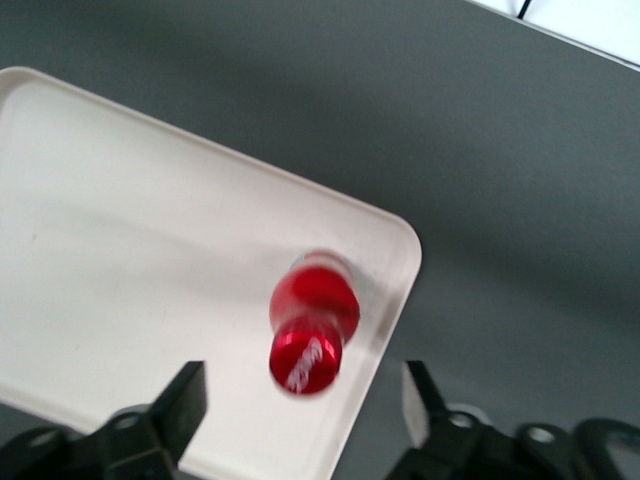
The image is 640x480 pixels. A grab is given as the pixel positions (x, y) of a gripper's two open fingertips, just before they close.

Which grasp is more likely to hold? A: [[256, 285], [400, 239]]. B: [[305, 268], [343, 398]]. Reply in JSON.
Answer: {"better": "B", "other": "misses"}

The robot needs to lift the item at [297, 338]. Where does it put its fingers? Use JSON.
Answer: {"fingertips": [[254, 324], [359, 324]]}

